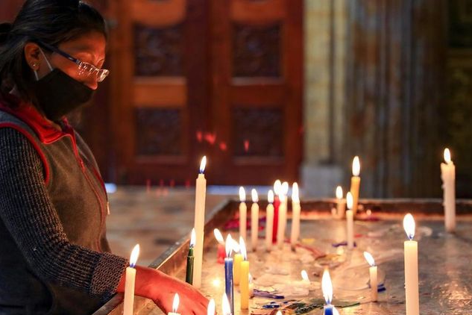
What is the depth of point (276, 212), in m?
2.660
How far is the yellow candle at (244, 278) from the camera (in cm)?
180.1
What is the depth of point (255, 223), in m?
2.467
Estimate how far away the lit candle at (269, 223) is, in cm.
249.2
